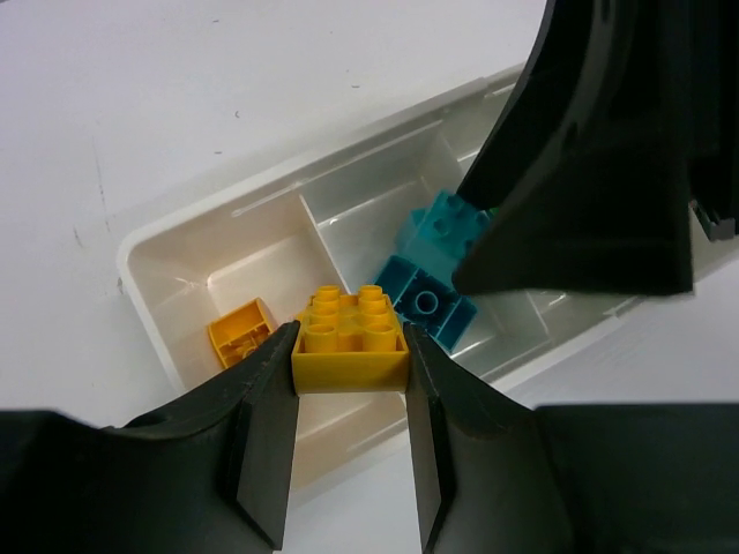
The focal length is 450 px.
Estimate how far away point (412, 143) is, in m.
0.252
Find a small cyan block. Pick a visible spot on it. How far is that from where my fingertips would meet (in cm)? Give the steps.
Where the fingertips would meet: pixel (353, 333), depth ≈ 14.9 cm
Small cyan block: pixel (422, 299), depth ≈ 26.3 cm
Forward = object depth - fingertip depth = 26.3 - 14.9 = 11.4 cm
Right of the fingertips ≈ 3.5 cm
Down from the fingertips ≈ -0.6 cm
Straight-line distance = √(forward² + right² + down²) = √(11.4² + 3.5² + (-0.6)²) = 11.9 cm
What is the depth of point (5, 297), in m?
0.282
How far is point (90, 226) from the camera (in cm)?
29.3
